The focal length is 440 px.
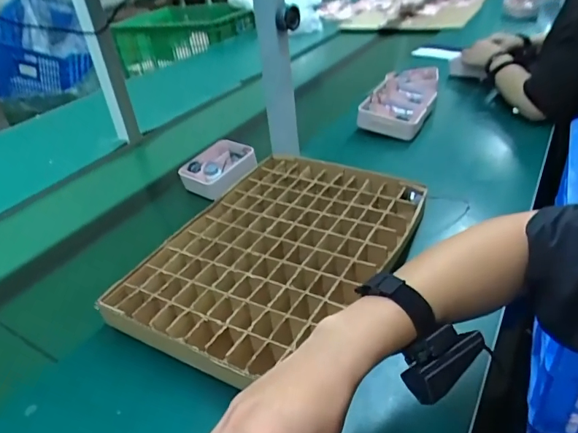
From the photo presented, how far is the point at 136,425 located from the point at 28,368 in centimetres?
17.9

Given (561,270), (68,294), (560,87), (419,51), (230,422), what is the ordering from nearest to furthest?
(230,422), (561,270), (68,294), (560,87), (419,51)

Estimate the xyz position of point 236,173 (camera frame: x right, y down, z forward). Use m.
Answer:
(-0.099, -0.080, 0.831)

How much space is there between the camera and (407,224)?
2.173ft

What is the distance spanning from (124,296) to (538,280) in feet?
1.520

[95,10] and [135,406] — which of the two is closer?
[135,406]

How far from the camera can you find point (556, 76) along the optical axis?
96.9cm

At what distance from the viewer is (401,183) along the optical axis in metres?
0.716

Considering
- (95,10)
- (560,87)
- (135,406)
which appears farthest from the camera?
(560,87)

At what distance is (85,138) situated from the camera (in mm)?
1004

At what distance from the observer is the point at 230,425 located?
308 millimetres

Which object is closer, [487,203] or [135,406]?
[135,406]

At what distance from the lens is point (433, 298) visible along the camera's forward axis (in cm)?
39.3

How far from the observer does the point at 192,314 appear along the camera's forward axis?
510mm

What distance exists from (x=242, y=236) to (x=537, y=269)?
1.253ft

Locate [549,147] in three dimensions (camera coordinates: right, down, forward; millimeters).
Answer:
(575, -152, 976)

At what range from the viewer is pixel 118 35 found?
2.013 m

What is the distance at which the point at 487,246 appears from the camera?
387 millimetres

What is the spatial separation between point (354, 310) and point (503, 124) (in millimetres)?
864

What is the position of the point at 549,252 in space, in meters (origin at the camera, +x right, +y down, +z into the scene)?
(0.212, 0.029, 0.361)

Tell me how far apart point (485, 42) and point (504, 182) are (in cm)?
47.3

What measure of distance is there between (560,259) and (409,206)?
343 mm

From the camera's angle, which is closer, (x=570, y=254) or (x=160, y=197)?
(x=570, y=254)
